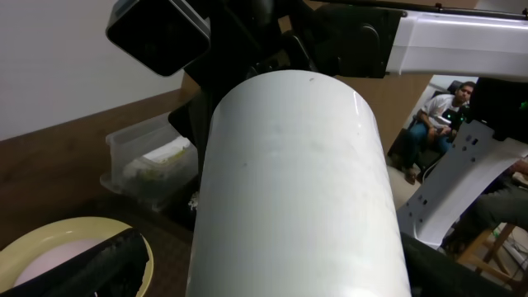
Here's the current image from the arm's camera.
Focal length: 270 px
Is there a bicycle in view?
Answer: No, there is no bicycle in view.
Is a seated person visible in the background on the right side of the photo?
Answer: Yes, a seated person is visible in the background on the right.
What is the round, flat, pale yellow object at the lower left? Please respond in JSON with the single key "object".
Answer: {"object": "plate"}
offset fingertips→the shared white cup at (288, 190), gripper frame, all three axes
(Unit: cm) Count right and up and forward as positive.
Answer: +0.7, +3.1, -1.1
